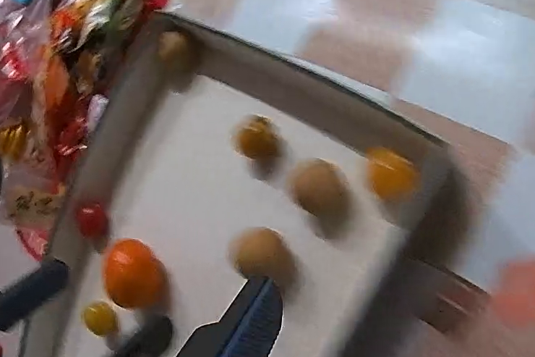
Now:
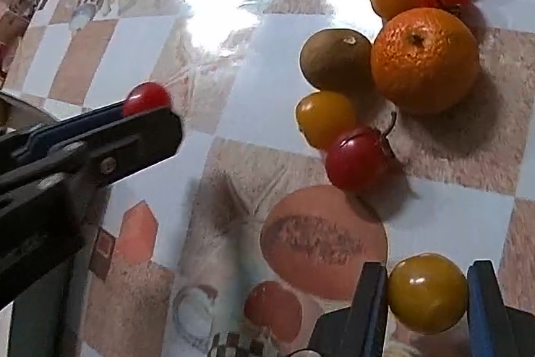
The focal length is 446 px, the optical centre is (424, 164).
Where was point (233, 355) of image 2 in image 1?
out of view
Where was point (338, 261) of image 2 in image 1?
out of view
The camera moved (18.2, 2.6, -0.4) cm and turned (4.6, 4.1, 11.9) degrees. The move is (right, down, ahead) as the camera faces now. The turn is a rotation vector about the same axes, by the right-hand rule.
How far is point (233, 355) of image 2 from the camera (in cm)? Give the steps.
Same point in image 1: out of view, so can't triangulate
Depth by eye ≈ 15.5 cm
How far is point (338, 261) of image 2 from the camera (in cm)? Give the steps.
Same point in image 1: out of view, so can't triangulate
Depth by eye ≈ 15.5 cm
